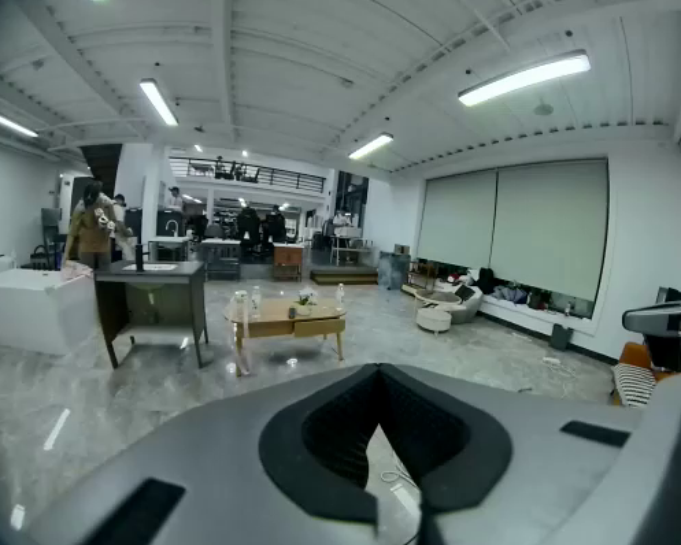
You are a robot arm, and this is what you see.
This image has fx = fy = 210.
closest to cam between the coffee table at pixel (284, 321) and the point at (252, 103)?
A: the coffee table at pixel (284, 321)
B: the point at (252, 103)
A

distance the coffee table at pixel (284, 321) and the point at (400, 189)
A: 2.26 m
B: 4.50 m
B

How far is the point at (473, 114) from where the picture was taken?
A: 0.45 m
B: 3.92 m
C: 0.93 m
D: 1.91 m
D

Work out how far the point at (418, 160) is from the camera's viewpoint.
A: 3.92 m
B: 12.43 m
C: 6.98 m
A

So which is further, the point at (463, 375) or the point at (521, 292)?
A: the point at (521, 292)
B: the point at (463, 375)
A

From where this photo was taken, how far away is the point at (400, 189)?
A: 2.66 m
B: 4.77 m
B

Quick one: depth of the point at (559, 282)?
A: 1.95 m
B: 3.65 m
A

